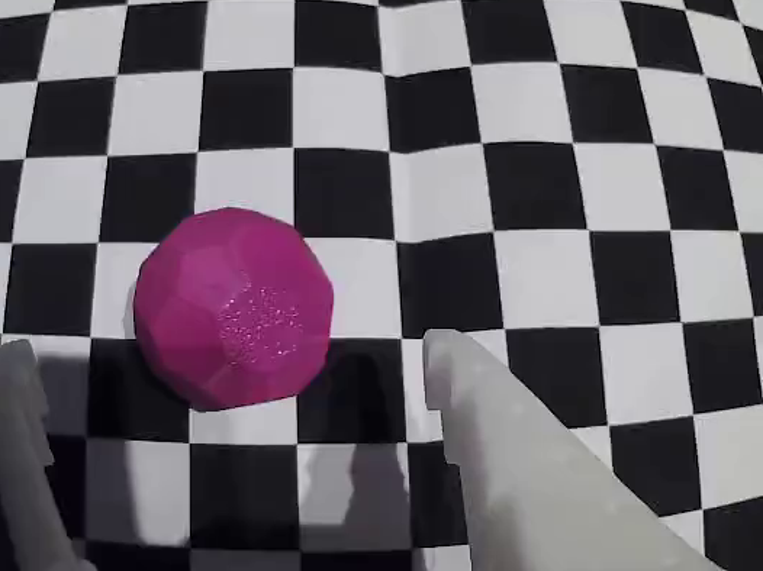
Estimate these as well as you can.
Input: To drag the pink ball across to the checkered cloth at column 531, row 93, does it go up or down in the image?
Output: up
Input: Is the pink ball slimmer than 6.1 centimetres?
Output: Yes.
Input: If the robot picked up the pink ball, would it need to carry it left or right to reach the checkered cloth at column 531, row 93?
Output: right
